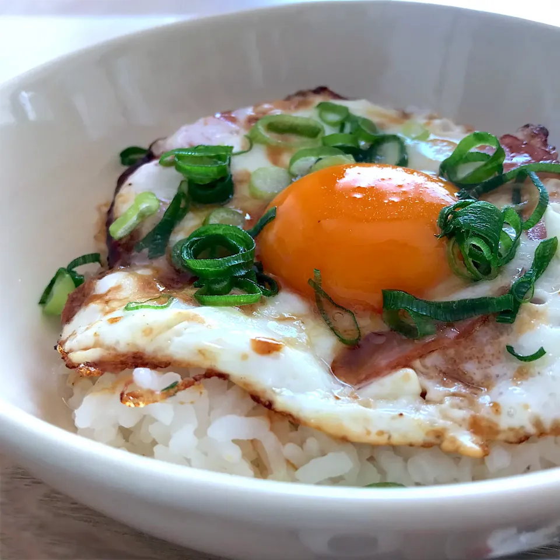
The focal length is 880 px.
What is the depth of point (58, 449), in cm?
13.5
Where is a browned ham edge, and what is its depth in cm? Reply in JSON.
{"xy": [395, 352], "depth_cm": 16.7}
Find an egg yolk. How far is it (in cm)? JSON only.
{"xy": [359, 233], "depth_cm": 17.6}
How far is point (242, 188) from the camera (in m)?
0.207
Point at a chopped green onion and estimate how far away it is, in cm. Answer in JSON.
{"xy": [435, 311], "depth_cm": 16.8}
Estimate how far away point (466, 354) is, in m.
0.166
